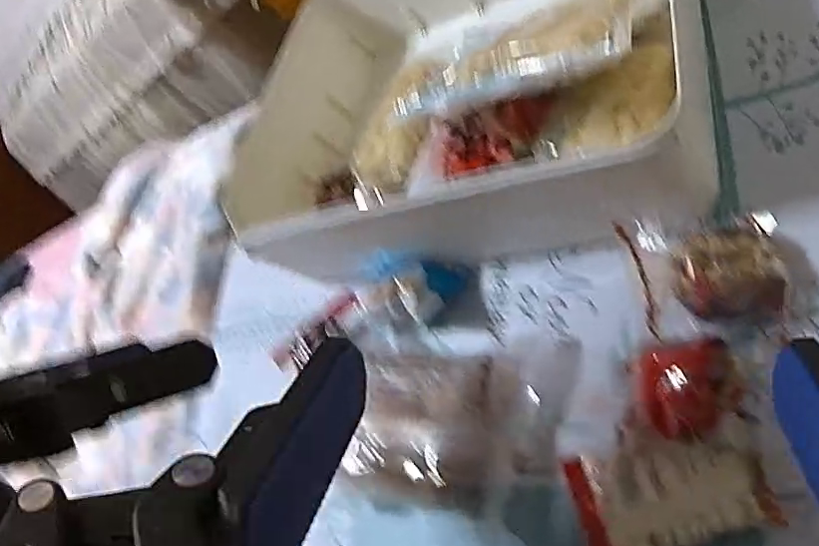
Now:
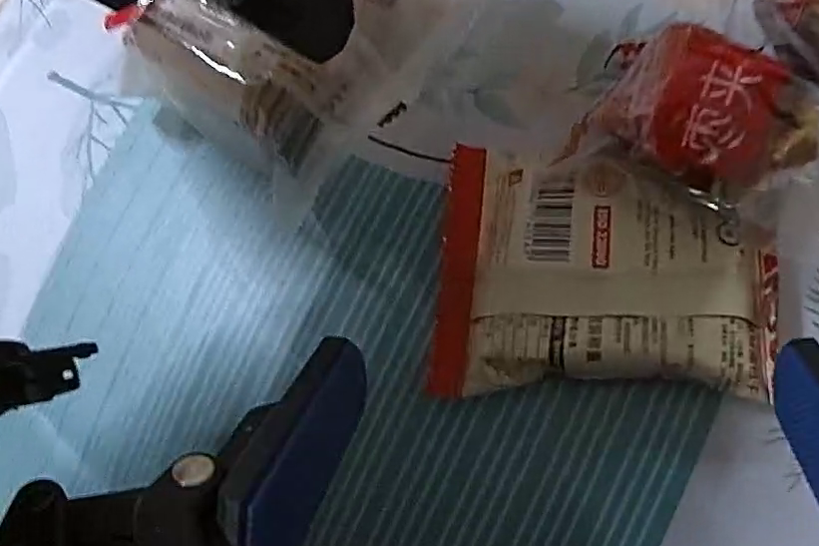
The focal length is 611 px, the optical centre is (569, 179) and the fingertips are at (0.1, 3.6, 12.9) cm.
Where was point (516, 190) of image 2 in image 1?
[605, 474]
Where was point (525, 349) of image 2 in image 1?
out of view
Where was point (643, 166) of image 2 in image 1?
[659, 437]
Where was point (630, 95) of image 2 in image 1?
[636, 405]
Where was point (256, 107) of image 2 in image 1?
[445, 494]
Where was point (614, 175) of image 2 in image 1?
[647, 446]
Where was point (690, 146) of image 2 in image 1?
[674, 426]
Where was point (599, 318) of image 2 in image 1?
[672, 525]
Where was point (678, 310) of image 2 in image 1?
[712, 503]
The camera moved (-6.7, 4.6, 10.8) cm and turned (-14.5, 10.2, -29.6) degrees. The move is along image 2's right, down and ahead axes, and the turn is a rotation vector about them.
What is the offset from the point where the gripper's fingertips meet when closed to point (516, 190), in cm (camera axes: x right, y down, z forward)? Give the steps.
In image 1: (605, 474)
Lens distortion: too large to triangulate
Depth ≈ 16.9 cm
Right of the camera = (x - centre x) × depth / focal length = (516 - 569) × 16.9 / 611 = -1.5 cm
Down from the camera = (y - centre y) × depth / focal length = (190 - 179) × 16.9 / 611 = 0.3 cm
From the fingertips = (right, down, depth) - fingertips = (-1.5, 0.3, 16.9) - (0.1, 3.6, 12.9) = (-1.6, -3.3, 4.0) cm
Between the fingers? no
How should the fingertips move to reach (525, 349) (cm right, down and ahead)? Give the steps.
In image 1: out of view, so can't triangulate
Depth ≈ 15.0 cm
Right of the camera = (x - centre x) × depth / focal length = (525 - 569) × 15.0 / 611 = -1.1 cm
Down from the camera = (y - centre y) × depth / focal length = (349 - 179) × 15.0 / 611 = 4.2 cm
From the fingertips = (right, down, depth) - fingertips = (-1.1, 4.2, 15.0) - (0.1, 3.6, 12.9) = (-1.2, 0.6, 2.1) cm
Between the fingers? no
